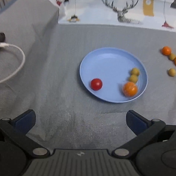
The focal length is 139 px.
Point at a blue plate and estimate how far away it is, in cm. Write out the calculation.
Location: (113, 57)
Edges: (83, 58), (144, 91)
Span in the image = sqrt((144 - 83)^2 + (91 - 58)^2) = 69 px
Real span: about 19.8 cm
Distance = focal length * real span / span in the image = 139 * 19.8 / 69 = 39.9 cm
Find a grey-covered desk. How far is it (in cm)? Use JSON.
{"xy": [56, 68], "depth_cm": 42.0}
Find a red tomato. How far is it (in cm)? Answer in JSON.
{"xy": [96, 84], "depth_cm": 35.7}
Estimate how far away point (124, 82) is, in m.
0.381
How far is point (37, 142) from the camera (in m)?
0.285
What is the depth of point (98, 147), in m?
0.283
